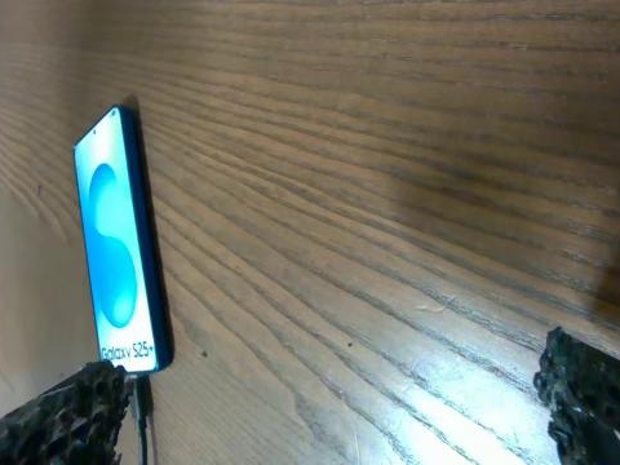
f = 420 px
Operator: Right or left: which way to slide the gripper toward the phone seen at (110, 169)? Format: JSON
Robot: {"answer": "left"}
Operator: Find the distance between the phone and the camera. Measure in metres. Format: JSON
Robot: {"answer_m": 0.256}
